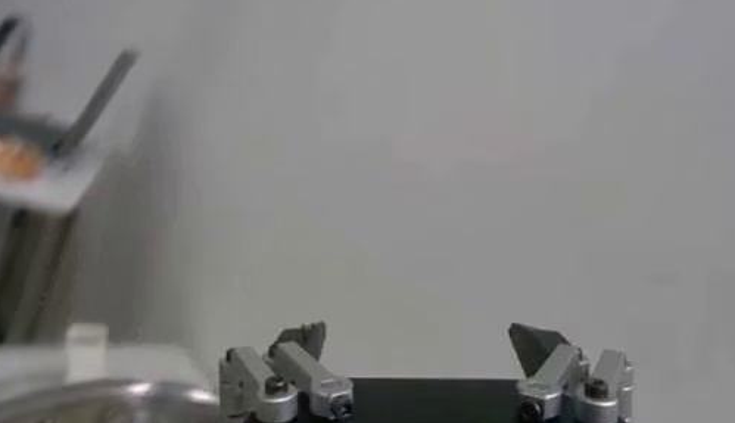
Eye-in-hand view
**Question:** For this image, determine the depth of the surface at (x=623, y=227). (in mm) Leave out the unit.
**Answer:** 455

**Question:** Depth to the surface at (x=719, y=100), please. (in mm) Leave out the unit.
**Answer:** 429

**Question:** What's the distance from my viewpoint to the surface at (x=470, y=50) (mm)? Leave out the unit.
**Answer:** 635

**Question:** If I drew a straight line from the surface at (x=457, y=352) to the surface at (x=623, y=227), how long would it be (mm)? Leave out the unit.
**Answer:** 230

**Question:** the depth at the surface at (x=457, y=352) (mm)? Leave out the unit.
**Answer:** 557

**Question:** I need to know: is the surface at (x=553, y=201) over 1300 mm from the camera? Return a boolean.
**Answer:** false

